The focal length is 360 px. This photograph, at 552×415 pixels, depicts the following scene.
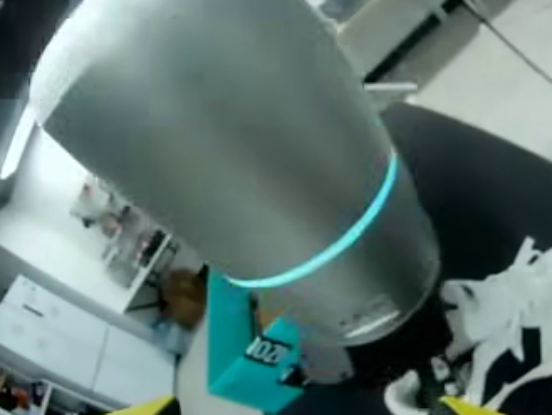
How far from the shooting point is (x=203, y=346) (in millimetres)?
2950

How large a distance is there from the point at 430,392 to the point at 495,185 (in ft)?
1.359

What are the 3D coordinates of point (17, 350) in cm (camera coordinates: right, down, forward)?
(-211.7, 100.3, 211.6)

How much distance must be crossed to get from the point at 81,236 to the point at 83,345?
1258 millimetres

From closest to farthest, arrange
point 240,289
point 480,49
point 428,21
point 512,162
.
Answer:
point 512,162, point 240,289, point 480,49, point 428,21

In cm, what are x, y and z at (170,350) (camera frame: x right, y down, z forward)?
(-108.1, 137.1, 320.9)

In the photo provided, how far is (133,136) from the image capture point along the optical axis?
0.319 ft

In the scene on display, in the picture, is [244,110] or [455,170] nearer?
[244,110]

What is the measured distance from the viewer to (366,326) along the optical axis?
0.515ft

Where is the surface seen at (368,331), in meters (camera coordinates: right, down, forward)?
(0.045, 0.060, 0.160)

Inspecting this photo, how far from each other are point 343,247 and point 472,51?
109.73 inches

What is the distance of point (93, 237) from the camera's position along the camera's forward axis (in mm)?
3462

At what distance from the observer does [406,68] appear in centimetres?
287.4

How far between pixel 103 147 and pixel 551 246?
0.493 metres

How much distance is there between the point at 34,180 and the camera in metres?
3.107

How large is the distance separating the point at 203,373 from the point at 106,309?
120.3 centimetres

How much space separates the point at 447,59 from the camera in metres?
2.410

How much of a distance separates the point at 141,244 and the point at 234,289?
2.709 m

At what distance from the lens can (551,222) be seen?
38.1 cm

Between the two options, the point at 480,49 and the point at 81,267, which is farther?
the point at 81,267

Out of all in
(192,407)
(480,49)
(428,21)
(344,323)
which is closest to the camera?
(344,323)

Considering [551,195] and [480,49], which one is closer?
[551,195]

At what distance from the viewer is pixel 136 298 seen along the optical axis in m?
3.384
